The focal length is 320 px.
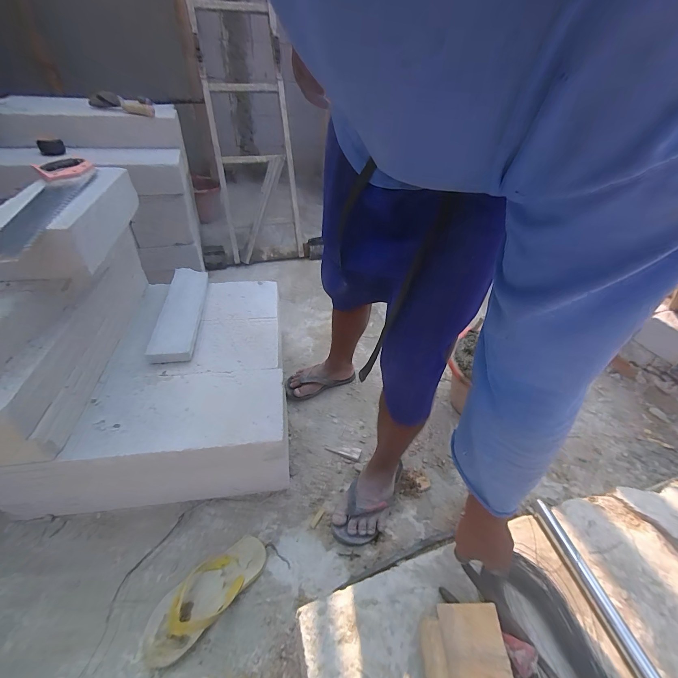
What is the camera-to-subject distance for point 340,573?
661 mm

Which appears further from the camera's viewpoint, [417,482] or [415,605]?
[417,482]

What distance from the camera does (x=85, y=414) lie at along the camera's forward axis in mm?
658

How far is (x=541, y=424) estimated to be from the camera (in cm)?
27.2

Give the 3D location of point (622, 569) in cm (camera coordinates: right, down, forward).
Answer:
(46.5, 37.8, 53.2)

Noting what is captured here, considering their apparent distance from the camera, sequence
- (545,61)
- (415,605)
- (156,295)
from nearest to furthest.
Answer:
(545,61) < (415,605) < (156,295)

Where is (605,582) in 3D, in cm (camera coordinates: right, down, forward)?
(42.4, 38.8, 51.6)

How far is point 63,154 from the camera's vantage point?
3.644 ft

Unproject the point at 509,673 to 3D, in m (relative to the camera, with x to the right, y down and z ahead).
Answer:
(0.217, 0.425, 0.412)

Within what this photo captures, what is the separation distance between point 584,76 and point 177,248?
1374 millimetres

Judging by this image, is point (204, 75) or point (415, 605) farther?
point (204, 75)

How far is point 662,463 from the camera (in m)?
0.873

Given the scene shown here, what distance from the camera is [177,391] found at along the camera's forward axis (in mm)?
726

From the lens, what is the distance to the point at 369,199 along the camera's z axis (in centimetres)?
50.4

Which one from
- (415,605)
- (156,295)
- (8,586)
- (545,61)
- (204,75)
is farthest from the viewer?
(204,75)

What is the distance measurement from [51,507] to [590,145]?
1.012 m

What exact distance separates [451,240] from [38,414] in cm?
72.7

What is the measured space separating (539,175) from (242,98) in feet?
9.366

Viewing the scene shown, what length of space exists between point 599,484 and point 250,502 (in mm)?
891

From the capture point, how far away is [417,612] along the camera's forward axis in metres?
0.484

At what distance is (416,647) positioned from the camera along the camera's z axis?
0.449 meters

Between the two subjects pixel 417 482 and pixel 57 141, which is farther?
pixel 57 141

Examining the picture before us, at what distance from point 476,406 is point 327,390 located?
694 millimetres
